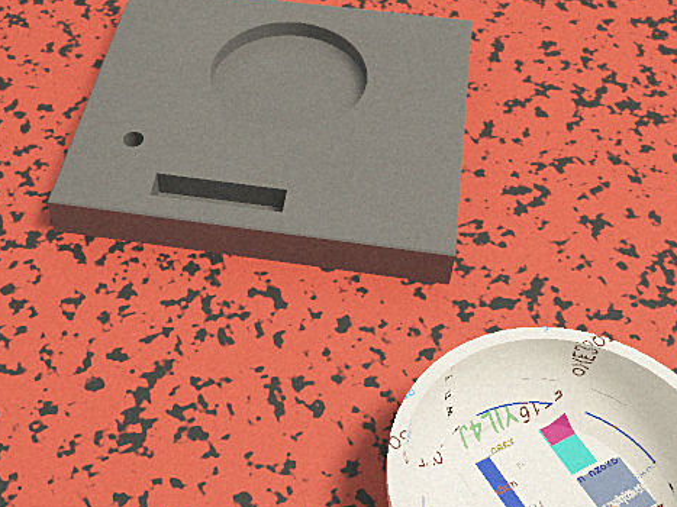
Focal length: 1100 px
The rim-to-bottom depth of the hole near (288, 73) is 5 millimetres.
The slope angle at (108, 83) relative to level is 0 degrees.
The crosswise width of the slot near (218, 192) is 8 millimetres.
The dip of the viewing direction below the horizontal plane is 52 degrees.
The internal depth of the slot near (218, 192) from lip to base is 8 millimetres.
